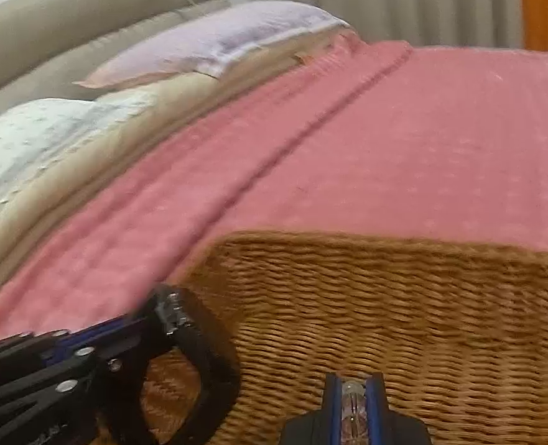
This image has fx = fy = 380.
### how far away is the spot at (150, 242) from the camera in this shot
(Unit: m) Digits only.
0.42

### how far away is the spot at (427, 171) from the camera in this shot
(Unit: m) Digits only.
0.40

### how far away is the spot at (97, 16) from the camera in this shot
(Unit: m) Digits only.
1.05

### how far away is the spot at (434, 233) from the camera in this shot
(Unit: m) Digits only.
0.30

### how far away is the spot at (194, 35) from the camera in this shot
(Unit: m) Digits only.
0.80

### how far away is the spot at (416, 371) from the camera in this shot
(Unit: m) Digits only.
0.20

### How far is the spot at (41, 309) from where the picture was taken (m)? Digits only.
0.38

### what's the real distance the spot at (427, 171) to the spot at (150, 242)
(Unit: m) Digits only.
0.32

